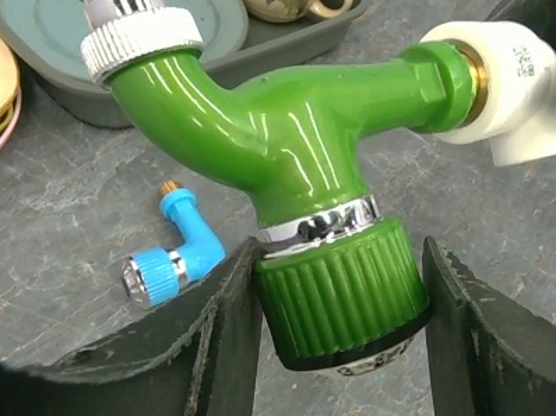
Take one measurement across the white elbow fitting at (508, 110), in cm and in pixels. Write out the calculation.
Physical size: about 4.7 cm
Edges: (496, 23), (516, 162)
Size in the image = sqrt((516 - 496)^2 + (162 - 23)^2) = 140 px
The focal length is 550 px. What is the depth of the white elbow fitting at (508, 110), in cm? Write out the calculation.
Depth = focal length * physical size / size in the image = 550 * 4.7 / 140 = 18.5 cm
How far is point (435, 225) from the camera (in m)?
0.50
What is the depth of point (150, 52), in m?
0.10
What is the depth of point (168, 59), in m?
0.11
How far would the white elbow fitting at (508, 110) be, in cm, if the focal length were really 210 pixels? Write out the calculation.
Depth = focal length * physical size / size in the image = 210 * 4.7 / 140 = 7.0 cm
